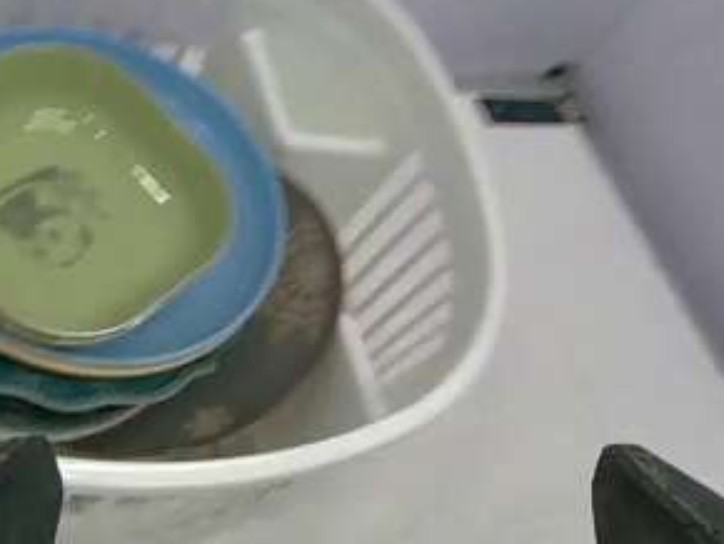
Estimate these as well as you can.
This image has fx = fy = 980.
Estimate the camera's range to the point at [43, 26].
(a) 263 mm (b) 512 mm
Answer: b
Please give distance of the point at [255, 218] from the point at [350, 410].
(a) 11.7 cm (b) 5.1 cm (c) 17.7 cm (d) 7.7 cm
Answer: a
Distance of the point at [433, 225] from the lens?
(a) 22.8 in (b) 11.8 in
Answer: a
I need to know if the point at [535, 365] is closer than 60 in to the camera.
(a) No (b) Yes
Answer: b
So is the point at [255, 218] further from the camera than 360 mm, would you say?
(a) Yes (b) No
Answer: a
